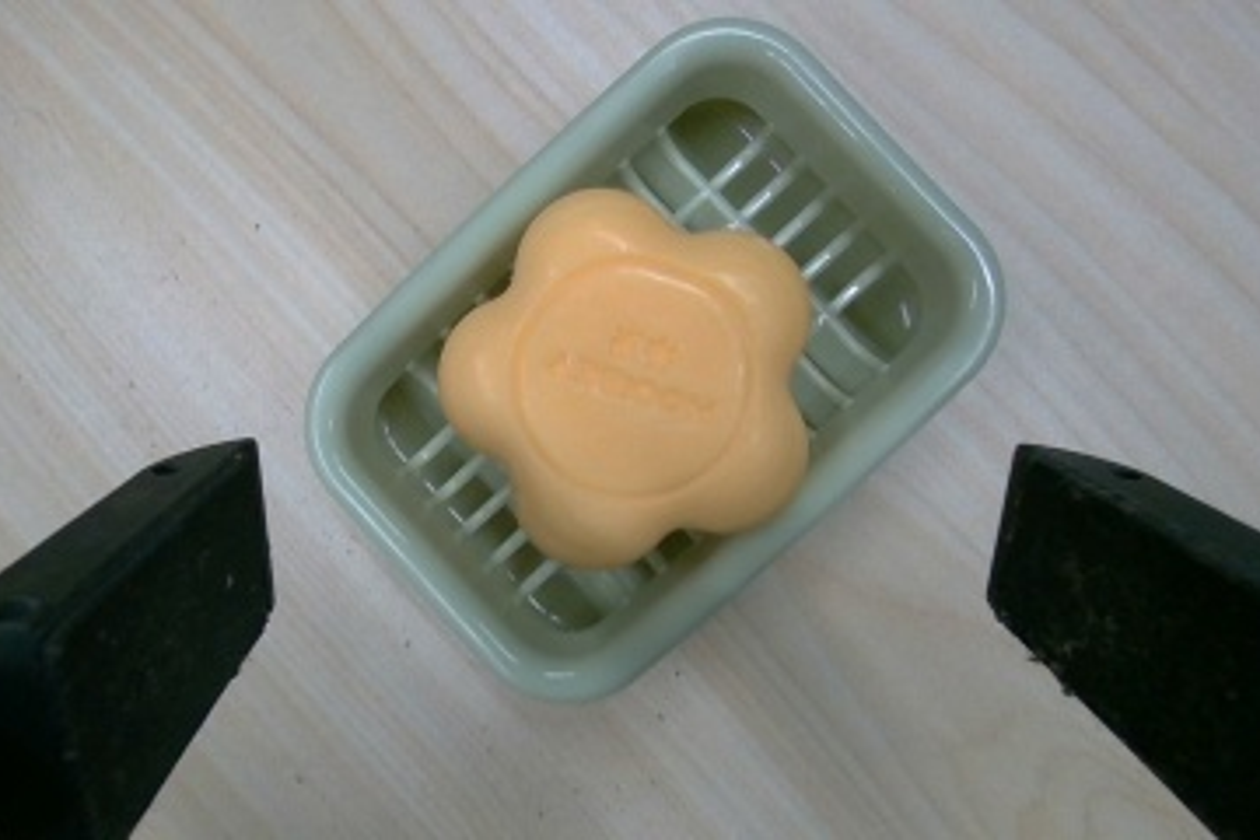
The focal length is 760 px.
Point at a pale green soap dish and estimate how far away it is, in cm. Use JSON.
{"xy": [379, 362], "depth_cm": 14.6}
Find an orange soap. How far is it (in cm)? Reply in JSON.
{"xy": [628, 372], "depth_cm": 12.1}
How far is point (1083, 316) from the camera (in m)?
0.17
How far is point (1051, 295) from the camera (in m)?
0.17
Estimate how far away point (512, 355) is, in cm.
12.3
